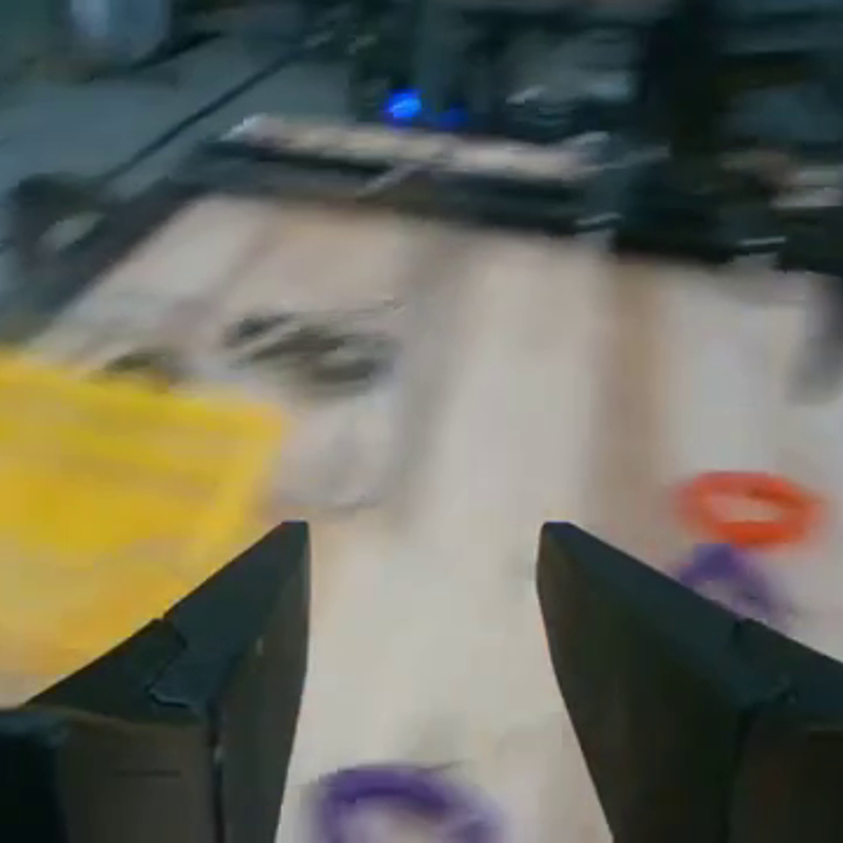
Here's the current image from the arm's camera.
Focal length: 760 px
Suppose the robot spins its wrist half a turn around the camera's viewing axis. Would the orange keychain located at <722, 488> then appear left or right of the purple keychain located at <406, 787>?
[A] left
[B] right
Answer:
[A] left
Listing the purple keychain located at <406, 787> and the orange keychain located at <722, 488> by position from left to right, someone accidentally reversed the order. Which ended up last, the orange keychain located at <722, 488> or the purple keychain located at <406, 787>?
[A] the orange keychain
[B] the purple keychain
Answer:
[B] the purple keychain
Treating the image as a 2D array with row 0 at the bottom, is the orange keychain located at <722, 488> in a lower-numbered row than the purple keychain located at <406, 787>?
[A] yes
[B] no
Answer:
[B] no
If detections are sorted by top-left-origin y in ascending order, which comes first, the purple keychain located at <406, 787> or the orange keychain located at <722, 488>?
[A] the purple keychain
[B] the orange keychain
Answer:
[B] the orange keychain
